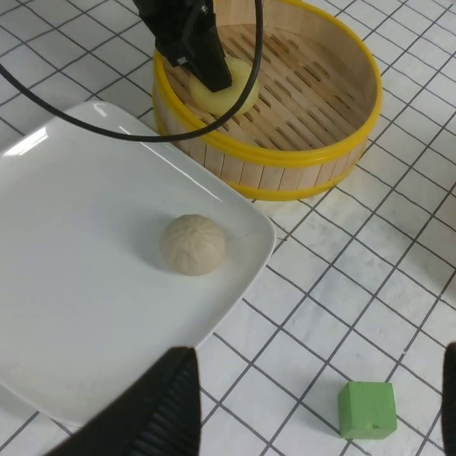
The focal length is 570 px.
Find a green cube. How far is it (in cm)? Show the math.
Pixel: (367, 412)
Edges: (339, 410), (395, 410)
Size in pixels = 395 − 339 = 56 px
True size ≈ 4.2 cm
Distance from the camera = focal length × true size / size in pixels = 570 × 4.2 / 56 = 42.8 cm
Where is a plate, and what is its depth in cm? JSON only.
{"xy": [21, 257], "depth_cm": 46.0}
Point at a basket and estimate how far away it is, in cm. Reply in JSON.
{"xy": [285, 149], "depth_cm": 54.9}
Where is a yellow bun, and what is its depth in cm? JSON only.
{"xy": [215, 102], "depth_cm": 54.0}
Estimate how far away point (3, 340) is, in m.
0.42
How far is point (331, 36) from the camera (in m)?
0.62
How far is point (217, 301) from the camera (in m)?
0.47
